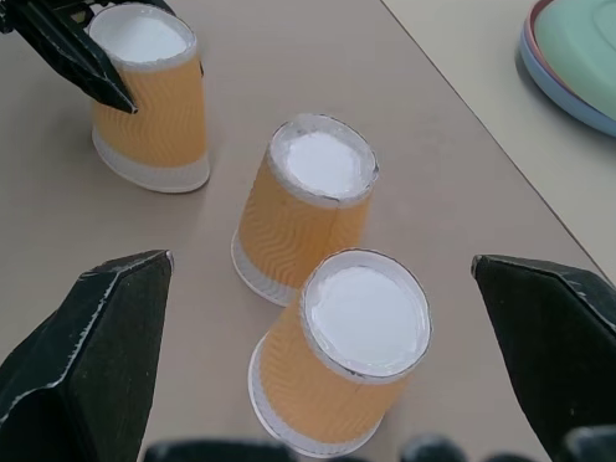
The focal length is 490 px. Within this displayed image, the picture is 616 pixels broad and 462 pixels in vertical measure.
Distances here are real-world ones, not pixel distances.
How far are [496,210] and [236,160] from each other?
0.18 m

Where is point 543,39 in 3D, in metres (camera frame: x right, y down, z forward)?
(0.201, -0.164, 0.426)

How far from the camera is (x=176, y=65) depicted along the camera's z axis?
233 millimetres

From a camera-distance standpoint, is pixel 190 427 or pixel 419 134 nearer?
pixel 190 427

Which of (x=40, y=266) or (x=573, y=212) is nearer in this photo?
(x=40, y=266)

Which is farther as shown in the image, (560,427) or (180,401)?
(180,401)

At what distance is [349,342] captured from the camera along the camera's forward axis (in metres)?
0.16

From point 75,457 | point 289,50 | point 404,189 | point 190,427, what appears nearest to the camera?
point 75,457

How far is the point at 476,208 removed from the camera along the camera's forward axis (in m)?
0.34

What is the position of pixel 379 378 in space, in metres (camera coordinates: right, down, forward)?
(0.023, 0.048, 0.159)

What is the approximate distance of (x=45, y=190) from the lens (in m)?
0.26

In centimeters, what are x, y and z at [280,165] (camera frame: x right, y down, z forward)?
(-1.2, -2.7, 20.4)

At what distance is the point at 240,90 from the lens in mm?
351

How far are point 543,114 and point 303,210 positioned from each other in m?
0.31

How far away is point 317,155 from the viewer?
212 millimetres

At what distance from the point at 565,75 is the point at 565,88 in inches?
0.43

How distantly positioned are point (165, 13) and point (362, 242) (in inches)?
6.44

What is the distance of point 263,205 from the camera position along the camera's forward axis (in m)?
0.22

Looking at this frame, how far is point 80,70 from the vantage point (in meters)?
0.22

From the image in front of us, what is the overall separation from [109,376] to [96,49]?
0.650ft

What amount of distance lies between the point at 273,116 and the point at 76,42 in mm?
148

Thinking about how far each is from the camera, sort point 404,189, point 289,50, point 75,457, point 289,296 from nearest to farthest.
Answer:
point 75,457
point 289,296
point 404,189
point 289,50

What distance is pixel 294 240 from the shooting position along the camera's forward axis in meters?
0.22
